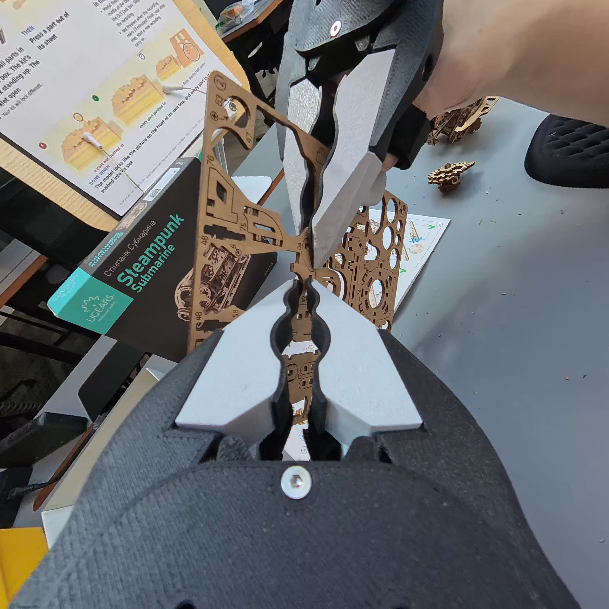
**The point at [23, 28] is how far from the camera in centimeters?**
27.6 centimetres

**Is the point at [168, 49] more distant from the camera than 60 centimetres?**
no

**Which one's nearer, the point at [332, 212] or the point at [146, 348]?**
the point at [332, 212]

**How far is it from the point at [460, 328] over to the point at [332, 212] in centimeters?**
17.8 centimetres

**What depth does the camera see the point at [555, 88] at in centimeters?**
17.7 centimetres

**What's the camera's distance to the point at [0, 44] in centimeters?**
26.9 centimetres

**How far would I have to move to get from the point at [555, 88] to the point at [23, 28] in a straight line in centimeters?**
51.0 centimetres

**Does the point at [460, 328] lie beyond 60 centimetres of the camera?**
no

